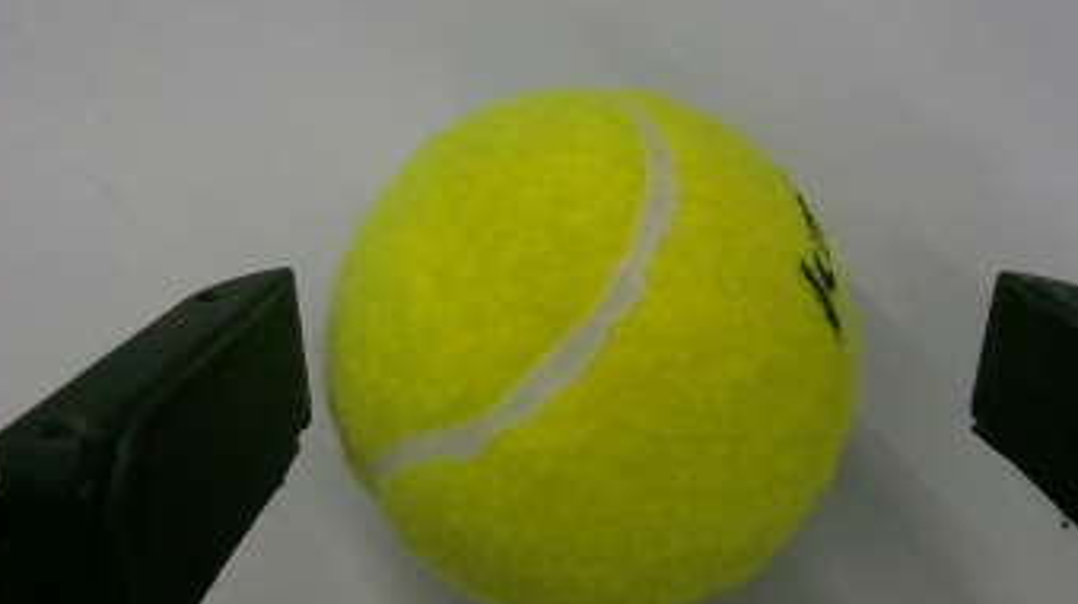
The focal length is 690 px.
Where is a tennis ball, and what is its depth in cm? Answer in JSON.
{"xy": [593, 322], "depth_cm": 6.1}
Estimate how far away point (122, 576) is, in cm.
5.2
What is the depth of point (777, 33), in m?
0.149
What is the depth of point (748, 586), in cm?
11.2
